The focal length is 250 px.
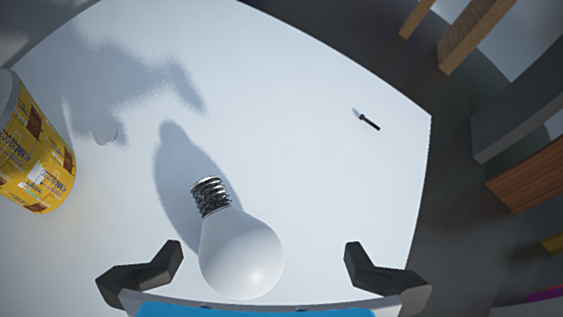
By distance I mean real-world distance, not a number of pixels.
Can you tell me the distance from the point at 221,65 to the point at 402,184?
25.2 centimetres

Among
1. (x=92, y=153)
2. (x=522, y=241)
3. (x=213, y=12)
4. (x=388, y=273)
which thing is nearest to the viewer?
(x=388, y=273)

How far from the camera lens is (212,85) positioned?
26.1cm

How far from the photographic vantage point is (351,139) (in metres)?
0.278

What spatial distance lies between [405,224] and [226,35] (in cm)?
31.8

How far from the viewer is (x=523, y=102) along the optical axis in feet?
3.971

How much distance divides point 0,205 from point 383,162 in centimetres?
41.9

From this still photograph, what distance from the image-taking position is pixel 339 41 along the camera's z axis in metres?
1.738

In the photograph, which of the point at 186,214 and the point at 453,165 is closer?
the point at 186,214

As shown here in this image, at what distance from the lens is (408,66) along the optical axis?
1893 millimetres

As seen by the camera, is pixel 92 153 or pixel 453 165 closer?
pixel 92 153

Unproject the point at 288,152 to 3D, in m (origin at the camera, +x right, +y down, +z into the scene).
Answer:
(0.007, -0.006, 0.248)

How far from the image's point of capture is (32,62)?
0.207 m

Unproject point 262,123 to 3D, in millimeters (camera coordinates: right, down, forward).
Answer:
(-19, -35, 255)

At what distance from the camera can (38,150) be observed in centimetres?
11.7

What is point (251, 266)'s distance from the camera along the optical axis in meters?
0.137

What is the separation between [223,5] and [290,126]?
23.8 cm

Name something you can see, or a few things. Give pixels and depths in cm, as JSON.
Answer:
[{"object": "bulb", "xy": [235, 245], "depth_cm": 14.1}, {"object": "coin", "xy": [105, 133], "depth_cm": 20.1}, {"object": "bolt", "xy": [369, 121], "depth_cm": 29.2}, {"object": "can", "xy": [31, 151], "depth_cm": 11.0}]
